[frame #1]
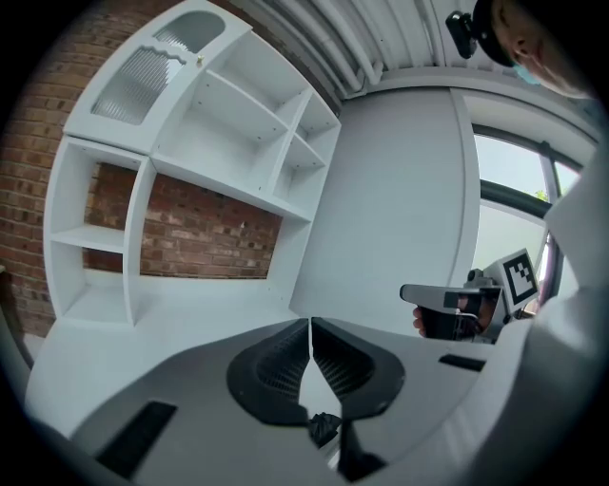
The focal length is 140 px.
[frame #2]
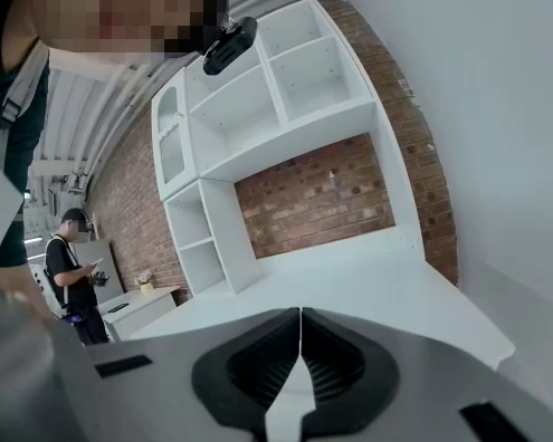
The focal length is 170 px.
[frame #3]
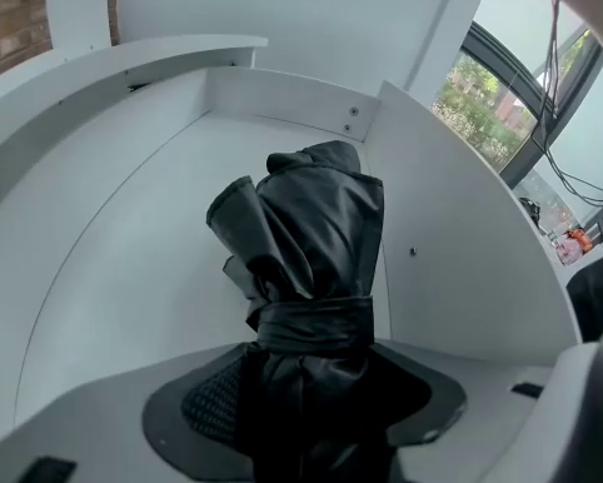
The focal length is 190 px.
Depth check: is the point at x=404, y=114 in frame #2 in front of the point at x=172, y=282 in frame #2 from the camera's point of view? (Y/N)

Y

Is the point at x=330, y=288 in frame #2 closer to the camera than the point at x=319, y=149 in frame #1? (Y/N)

Y

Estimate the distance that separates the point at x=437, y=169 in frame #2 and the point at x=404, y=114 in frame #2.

30.0 cm

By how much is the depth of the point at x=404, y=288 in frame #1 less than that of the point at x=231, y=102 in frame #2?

51.7 cm

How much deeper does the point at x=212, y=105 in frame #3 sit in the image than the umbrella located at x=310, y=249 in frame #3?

21.4 cm

